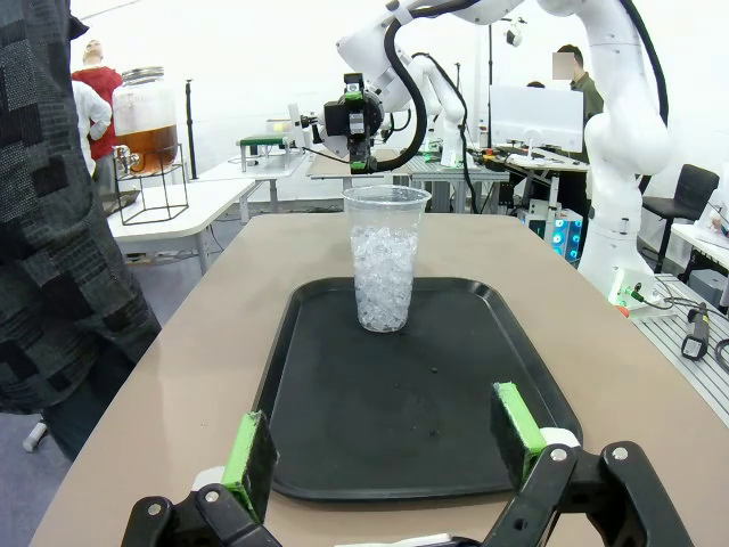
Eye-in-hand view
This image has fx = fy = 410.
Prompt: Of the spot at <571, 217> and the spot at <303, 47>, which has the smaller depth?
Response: the spot at <571, 217>

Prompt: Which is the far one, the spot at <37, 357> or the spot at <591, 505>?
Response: the spot at <37, 357>

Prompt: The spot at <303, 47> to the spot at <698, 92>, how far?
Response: 3.20m

